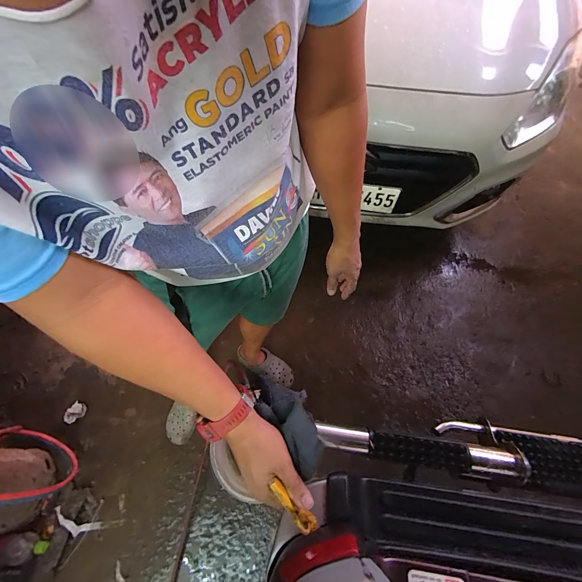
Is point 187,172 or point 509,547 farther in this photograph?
point 509,547

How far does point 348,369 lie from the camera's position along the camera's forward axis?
1269 millimetres

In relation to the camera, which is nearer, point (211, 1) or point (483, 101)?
point (211, 1)

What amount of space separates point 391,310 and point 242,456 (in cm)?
119.7

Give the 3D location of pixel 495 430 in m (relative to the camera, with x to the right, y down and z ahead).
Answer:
(0.565, 0.386, 0.781)

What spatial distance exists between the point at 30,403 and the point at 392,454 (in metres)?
1.391

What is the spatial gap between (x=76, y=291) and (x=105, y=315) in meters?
0.034

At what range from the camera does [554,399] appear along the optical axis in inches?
47.78

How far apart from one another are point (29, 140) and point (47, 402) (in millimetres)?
1396

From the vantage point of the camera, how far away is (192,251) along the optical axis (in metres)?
0.335

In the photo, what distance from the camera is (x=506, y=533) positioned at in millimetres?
573

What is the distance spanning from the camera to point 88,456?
41.98 inches

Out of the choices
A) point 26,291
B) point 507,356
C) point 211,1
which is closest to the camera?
point 211,1

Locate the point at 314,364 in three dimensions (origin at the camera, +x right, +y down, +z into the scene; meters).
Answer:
(0.106, 0.331, 1.274)

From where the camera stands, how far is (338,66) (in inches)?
11.58

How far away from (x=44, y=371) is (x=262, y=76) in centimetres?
154.0

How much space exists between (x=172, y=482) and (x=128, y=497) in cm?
15.5

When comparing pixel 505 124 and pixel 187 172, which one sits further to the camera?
pixel 505 124

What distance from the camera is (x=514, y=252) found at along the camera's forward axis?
5.094 feet

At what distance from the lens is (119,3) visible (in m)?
0.147

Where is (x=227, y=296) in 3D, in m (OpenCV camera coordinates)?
(-0.129, 0.012, 0.572)

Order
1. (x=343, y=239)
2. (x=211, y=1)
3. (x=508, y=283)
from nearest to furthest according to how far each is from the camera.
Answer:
(x=211, y=1) → (x=343, y=239) → (x=508, y=283)

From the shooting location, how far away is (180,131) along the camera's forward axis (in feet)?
0.747
